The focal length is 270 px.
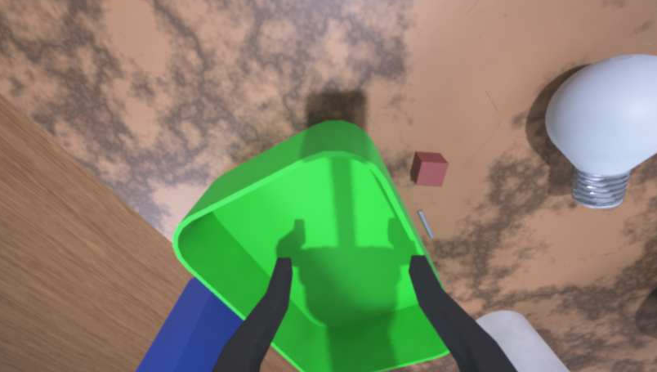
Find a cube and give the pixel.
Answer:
(428, 168)

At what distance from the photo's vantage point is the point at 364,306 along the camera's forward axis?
0.932 ft

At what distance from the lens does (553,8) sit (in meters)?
0.156

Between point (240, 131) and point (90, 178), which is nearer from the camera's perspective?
point (240, 131)

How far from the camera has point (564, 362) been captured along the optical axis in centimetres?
33.1

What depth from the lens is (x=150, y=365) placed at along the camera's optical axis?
108.1cm

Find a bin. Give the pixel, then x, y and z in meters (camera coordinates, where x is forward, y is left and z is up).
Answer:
(327, 248), at (0.246, 0.001, -0.056)

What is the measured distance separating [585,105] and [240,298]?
0.255 m

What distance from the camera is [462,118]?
0.617 feet

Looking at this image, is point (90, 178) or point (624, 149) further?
point (90, 178)

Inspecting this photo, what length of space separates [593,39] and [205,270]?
29.1 cm

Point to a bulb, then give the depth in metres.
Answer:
(612, 123), 0.136 metres

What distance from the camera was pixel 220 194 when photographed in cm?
17.2

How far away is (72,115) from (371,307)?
30.2cm

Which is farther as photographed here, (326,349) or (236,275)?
(326,349)

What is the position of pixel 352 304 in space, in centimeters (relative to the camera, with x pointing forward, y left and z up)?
(28.3, -2.5, -12.3)

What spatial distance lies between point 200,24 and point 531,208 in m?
0.275

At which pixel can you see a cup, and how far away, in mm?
(526, 349), 246 mm

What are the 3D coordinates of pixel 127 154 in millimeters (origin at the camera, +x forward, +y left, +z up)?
(209, 153, 24)

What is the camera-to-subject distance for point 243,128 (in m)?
0.196

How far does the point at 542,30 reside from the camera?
16.2cm
